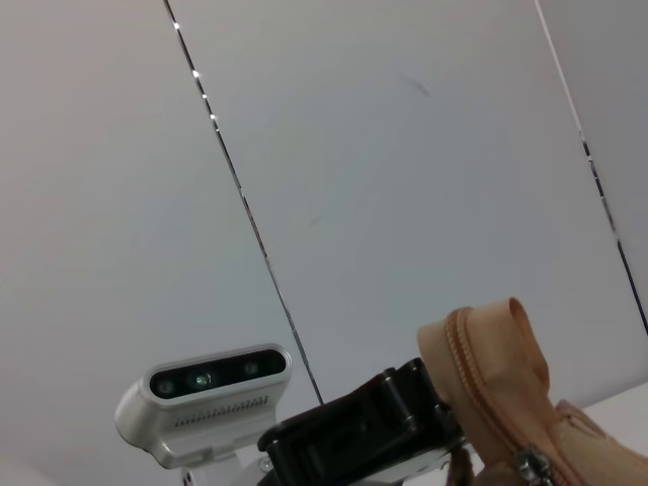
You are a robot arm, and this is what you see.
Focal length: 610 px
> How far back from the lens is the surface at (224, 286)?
27.8 inches.
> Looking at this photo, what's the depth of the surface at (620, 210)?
29.7 inches.
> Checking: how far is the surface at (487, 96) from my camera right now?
28.8 inches.
